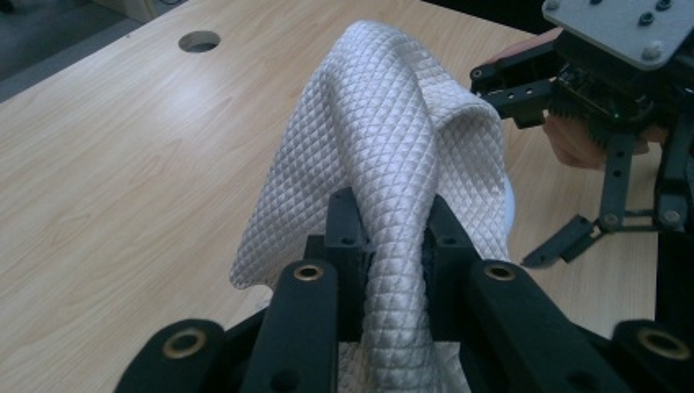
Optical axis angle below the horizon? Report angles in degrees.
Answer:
about 55 deg
